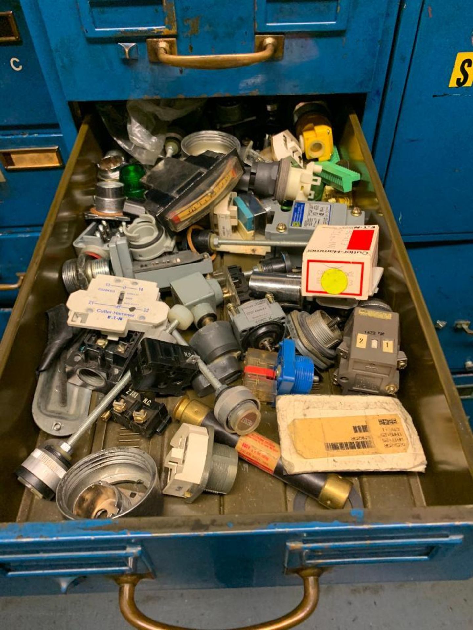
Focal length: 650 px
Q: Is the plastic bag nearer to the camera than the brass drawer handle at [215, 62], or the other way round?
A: the brass drawer handle
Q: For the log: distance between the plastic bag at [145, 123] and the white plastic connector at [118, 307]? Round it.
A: about 24 centimeters
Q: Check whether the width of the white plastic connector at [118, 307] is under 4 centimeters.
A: nope
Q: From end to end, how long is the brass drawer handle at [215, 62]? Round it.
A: about 13 centimeters
